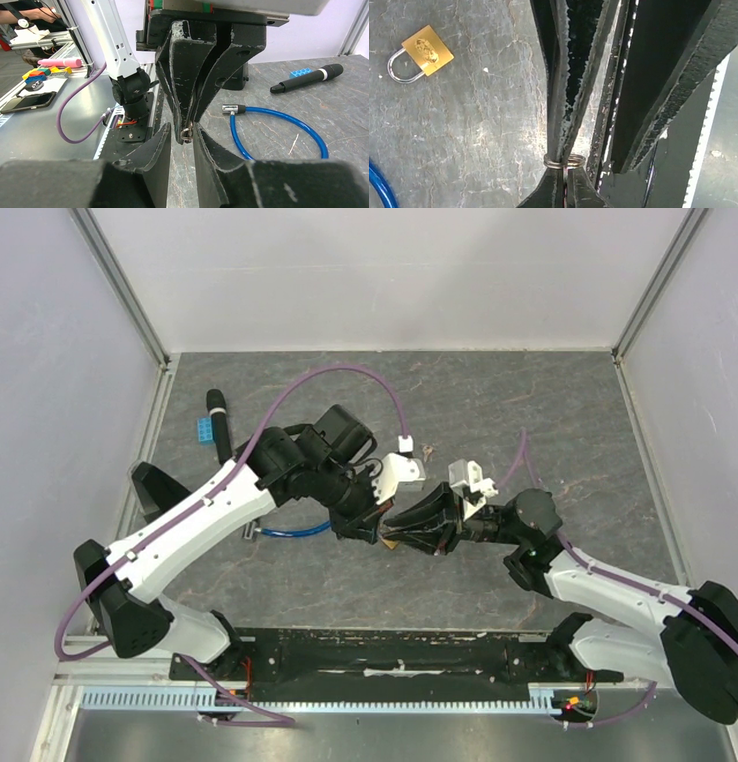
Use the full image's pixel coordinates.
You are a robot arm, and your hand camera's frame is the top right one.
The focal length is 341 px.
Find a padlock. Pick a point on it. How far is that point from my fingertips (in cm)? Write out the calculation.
Where the fingertips would meet: pixel (565, 164), depth ≈ 14.9 cm
Padlock: pixel (420, 54), depth ≈ 30.8 cm
Forward = object depth − fingertip depth = 30.8 − 14.9 = 15.9 cm
Right of the fingertips ≈ -13.4 cm
Down from the fingertips ≈ -8.0 cm
Total distance = √(forward² + right² + down²) = √(15.9² + (-13.4)² + (-8.0)²) = 22.3 cm
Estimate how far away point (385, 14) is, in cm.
30.4
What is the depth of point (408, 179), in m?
0.340
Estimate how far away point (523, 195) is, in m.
0.373
